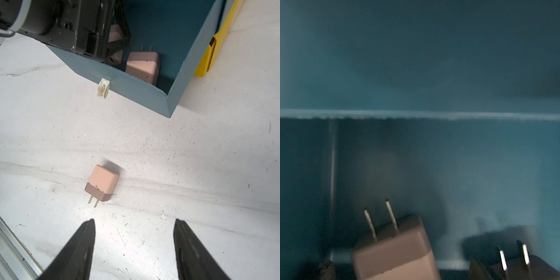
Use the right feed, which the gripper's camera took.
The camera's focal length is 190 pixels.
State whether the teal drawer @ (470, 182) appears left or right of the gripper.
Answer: Right.
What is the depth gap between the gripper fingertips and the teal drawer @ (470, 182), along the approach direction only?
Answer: ~0.04 m.
